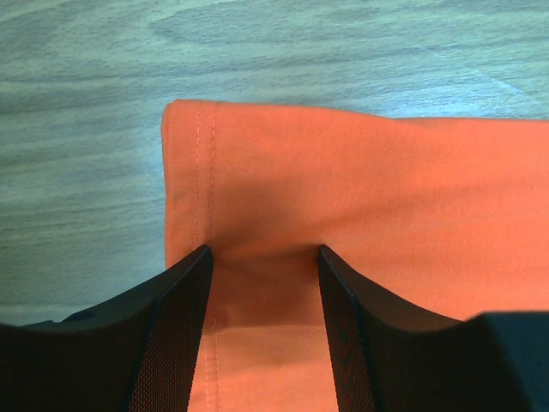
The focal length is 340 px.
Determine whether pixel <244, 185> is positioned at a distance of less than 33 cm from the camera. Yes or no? yes
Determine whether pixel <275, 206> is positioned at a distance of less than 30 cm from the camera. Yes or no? yes
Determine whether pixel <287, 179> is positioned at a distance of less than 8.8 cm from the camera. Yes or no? no
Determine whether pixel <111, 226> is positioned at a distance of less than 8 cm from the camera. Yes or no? no
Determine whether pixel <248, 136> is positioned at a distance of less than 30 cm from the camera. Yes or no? yes
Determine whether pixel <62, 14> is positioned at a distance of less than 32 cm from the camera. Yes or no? yes
